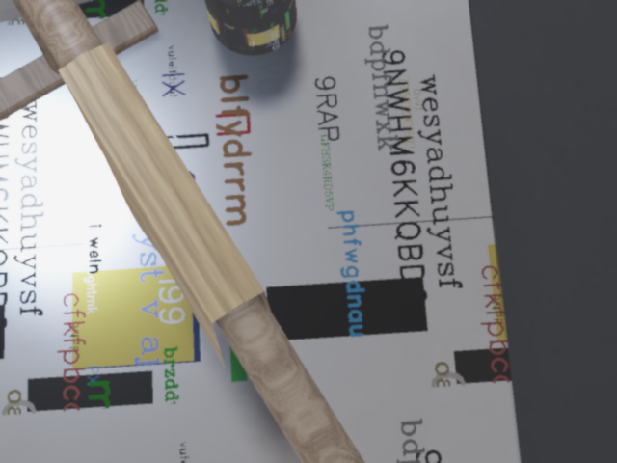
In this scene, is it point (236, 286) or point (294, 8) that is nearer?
point (236, 286)

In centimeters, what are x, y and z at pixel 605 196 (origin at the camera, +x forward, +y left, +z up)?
(170.6, -41.5, 4.9)

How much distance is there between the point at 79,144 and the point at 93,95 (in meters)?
0.333

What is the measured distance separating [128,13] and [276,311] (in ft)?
0.927

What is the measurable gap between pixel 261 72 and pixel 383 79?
0.101 meters

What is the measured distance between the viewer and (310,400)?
62.9 centimetres

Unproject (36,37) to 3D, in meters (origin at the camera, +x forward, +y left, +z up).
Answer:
(0.946, 0.211, 0.150)

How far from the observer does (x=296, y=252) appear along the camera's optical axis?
97.2cm

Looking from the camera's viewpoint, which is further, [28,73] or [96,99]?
[28,73]

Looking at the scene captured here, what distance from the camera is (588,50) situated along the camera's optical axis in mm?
1771

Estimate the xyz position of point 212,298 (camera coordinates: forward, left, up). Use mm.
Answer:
(644, 51, -35)

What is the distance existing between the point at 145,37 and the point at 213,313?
444mm

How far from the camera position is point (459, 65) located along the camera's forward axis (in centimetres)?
101.5

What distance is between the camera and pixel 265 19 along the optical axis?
0.960 metres

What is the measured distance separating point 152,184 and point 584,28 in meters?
1.250

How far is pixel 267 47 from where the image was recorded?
1.007 m

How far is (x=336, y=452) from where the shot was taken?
62.0 centimetres

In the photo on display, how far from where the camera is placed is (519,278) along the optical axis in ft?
5.499

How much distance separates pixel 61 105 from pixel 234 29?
0.533ft

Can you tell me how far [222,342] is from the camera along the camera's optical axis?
953 mm
